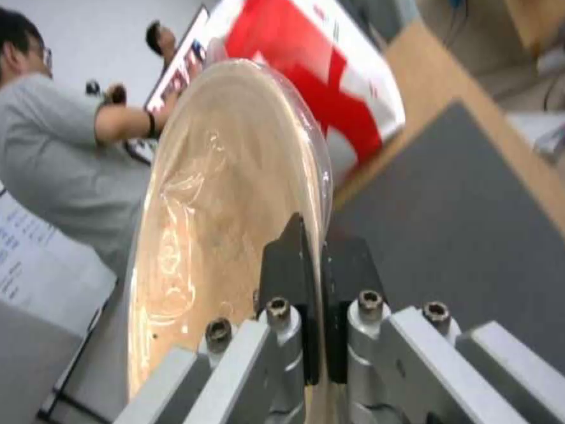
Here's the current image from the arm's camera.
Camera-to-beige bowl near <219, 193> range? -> 0.192 m
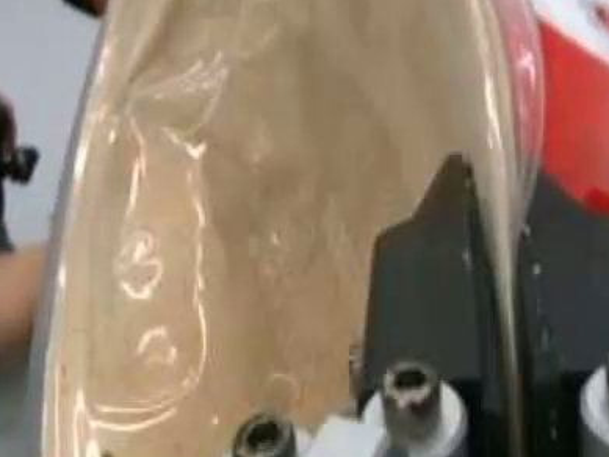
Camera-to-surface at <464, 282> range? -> 0.109 m
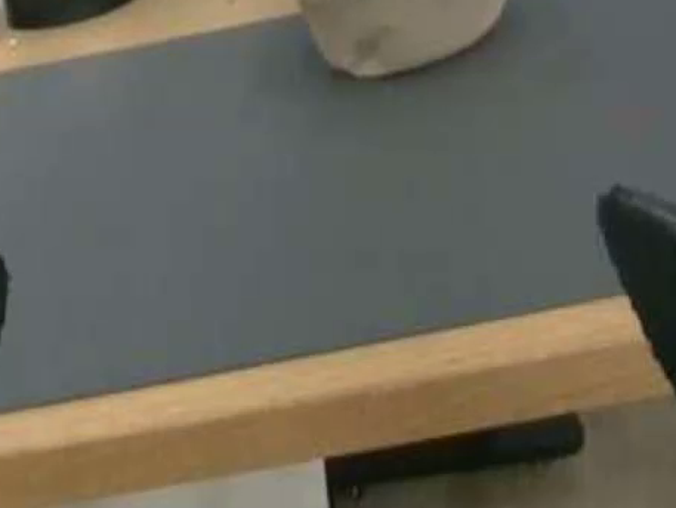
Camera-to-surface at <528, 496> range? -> 1.388 m
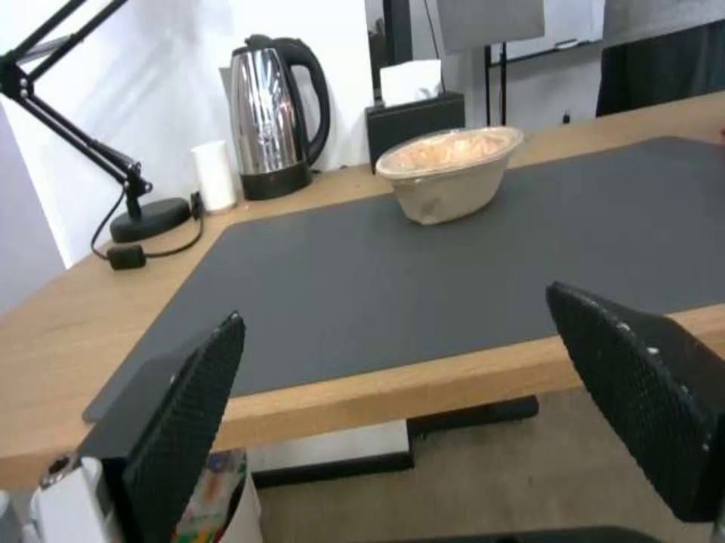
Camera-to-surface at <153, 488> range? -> 0.073 m
